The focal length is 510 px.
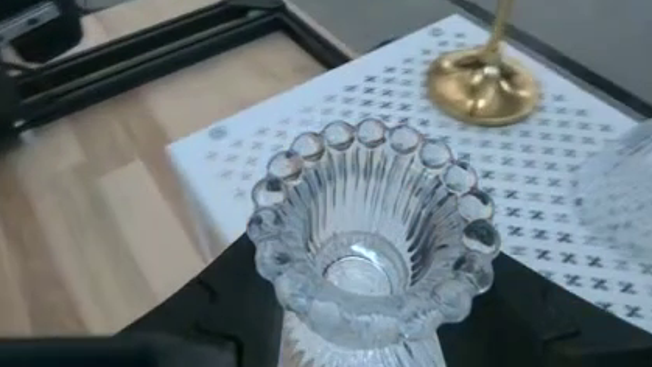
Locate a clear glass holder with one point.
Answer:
[372,243]

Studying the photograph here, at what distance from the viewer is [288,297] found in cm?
7.9

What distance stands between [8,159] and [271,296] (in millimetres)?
494

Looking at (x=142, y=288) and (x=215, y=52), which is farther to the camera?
(x=215, y=52)

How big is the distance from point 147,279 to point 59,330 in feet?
0.23

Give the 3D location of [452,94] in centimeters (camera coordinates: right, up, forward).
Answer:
(7.0, 5.0, 28.3)

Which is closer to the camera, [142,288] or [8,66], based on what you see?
[142,288]

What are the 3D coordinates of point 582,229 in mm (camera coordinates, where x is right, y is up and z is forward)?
(116, -20, 233)

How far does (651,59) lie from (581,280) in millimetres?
1993

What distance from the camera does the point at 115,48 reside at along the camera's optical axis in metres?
0.55

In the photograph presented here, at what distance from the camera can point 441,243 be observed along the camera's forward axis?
89 mm

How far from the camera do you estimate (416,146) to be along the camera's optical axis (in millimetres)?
93

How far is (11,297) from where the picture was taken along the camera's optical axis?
384mm

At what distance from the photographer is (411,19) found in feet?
6.57

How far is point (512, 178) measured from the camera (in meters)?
0.25

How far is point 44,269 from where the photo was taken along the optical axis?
39.9 centimetres

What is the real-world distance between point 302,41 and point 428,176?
51.4 centimetres

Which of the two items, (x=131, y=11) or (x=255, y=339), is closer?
(x=255, y=339)
